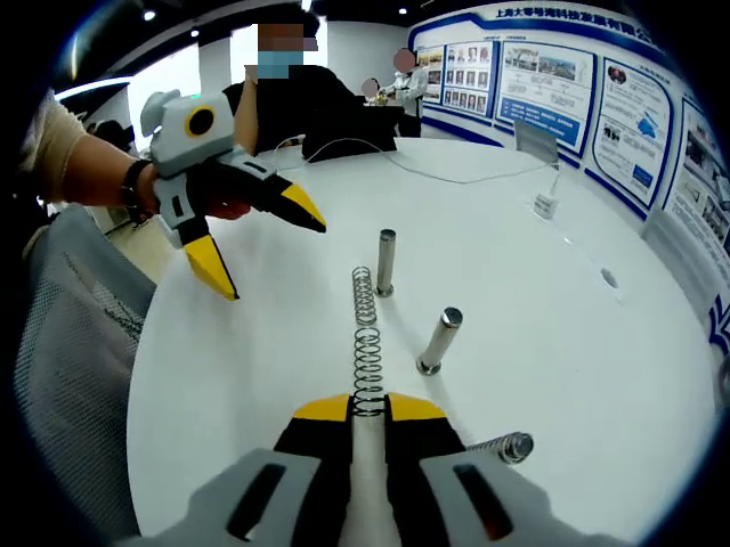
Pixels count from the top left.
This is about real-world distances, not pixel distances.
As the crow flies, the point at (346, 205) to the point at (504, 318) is two hundred forty-one millimetres.
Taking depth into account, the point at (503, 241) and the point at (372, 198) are one hundred ninety millimetres apart.
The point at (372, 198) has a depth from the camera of three hundred thirty-two millimetres.
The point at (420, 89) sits one thousand seven hundred ninety-five millimetres from the camera.
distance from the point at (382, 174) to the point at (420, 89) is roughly two thousand two hundred sixty-eight millimetres
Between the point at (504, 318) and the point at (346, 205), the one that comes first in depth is the point at (504, 318).
